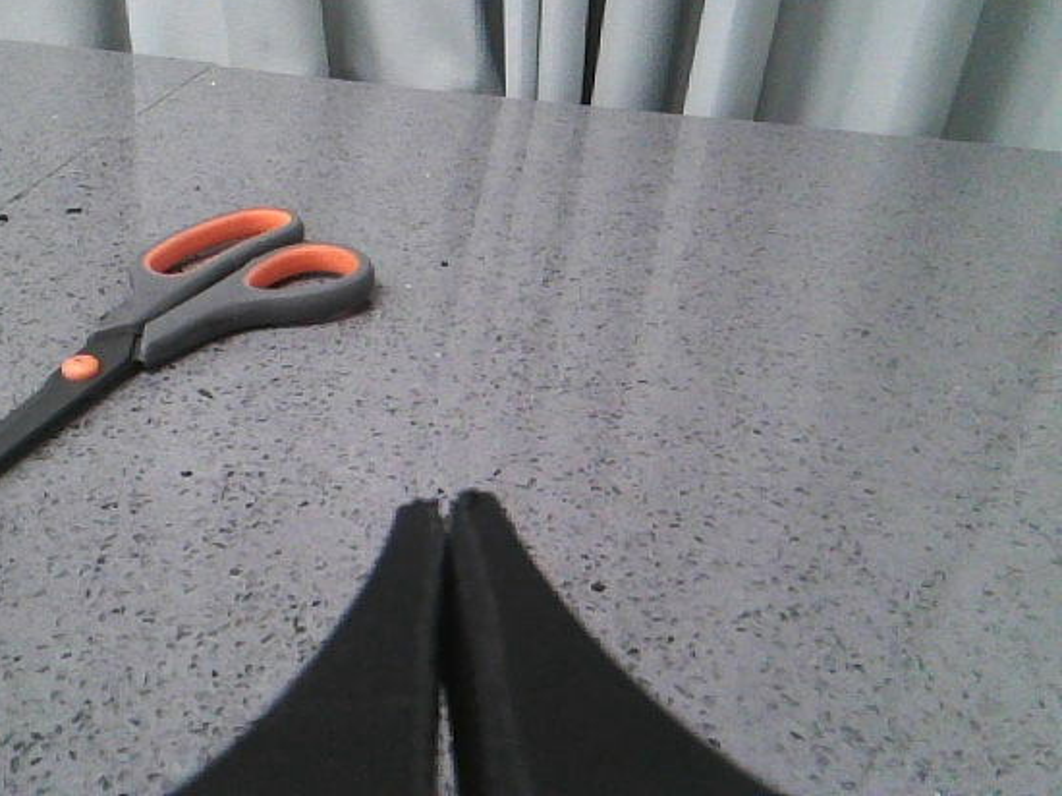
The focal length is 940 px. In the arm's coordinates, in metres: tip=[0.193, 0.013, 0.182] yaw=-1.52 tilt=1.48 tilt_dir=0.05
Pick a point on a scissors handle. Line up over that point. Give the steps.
Scissors handle: at (257, 294)
Going straight down, the gripper lands: below the picture
Error right in the picture ≈ -0.060 m
Error up in the picture ≈ 0.193 m
Picture right, in the arm's axes = (cos(yaw), sin(yaw)) = (cos(-1.52), sin(-1.52)) = (0.051, -0.999)
Picture up, in the arm's axes = (-sin(yaw), cos(yaw)) = (0.999, 0.051)
Move = error right * picture right + error up * picture up = -0.060 * (0.051, -0.999) + 0.193 * (0.999, 0.051) = (0.190, 0.070) m
Goal = tip + move = (0.193, 0.013) + (0.190, 0.070) = (0.383, 0.083) m
Distance to move = sqrt(0.190^2 + 0.070^2) = 0.202 m
Lined up before the move (within 0.02 m)? 0.202 >= 0.02, so no
